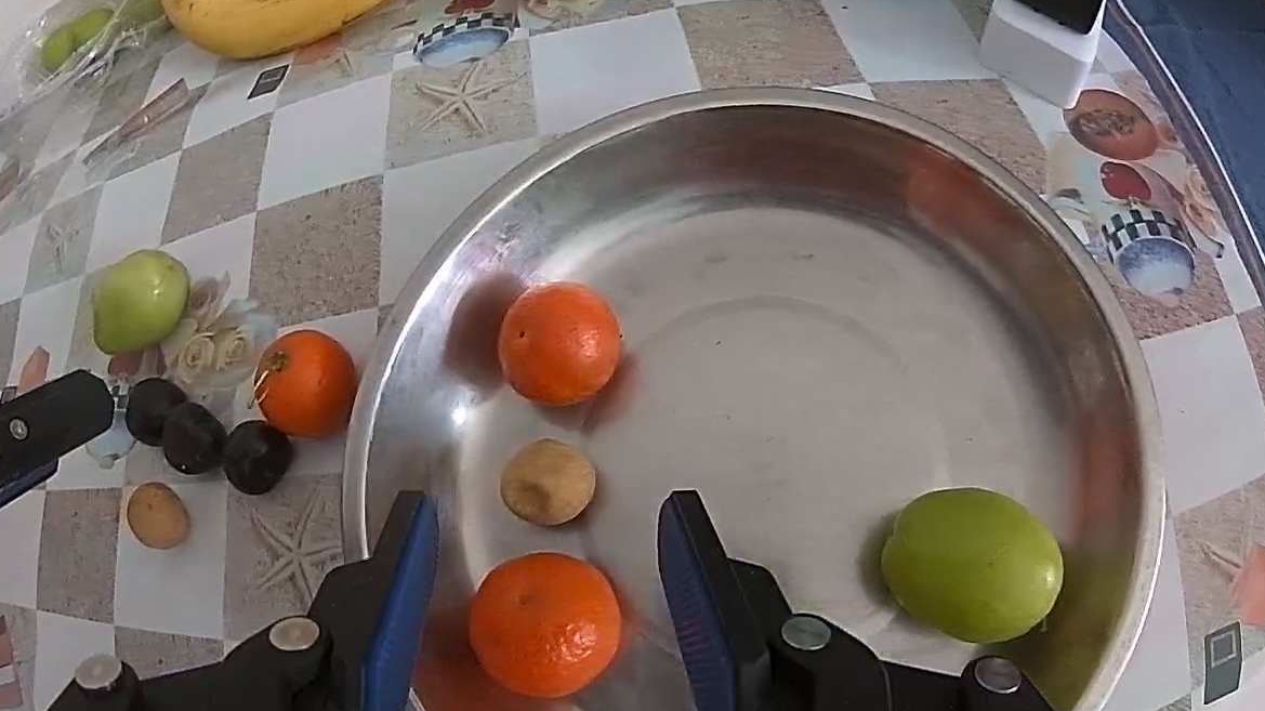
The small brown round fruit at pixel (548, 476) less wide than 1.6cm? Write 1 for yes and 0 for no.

0

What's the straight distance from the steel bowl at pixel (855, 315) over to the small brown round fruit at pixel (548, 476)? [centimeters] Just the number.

10.9

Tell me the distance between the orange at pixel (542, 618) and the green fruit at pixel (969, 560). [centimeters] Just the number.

10.8

